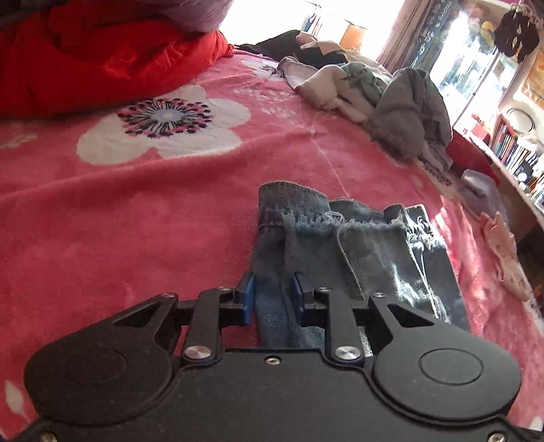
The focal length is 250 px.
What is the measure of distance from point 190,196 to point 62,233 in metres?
0.104

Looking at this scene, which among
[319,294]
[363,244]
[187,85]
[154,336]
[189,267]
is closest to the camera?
[154,336]

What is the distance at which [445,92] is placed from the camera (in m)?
1.356

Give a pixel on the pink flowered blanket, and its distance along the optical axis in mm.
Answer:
(136,204), 166 mm

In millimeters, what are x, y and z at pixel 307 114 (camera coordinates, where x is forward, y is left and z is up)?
(413, -60, 183)

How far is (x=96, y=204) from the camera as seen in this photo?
150 millimetres

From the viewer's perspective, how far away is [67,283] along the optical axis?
109 millimetres

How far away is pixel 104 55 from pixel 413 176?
0.526 metres

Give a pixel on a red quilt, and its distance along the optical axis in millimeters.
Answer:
[102,58], 198 millimeters

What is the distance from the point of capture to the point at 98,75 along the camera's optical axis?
194 mm

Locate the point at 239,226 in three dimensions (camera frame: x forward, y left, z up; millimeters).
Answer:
(191, 25, -5)

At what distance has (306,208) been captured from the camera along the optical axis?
18.6 cm

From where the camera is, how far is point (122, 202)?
16.2 cm

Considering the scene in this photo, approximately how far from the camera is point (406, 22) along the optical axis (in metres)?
1.378

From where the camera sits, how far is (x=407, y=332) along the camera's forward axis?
0.065 m

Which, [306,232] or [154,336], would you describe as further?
[306,232]

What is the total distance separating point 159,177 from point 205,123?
127 millimetres

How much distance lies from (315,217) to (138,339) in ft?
0.482

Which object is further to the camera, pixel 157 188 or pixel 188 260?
pixel 157 188
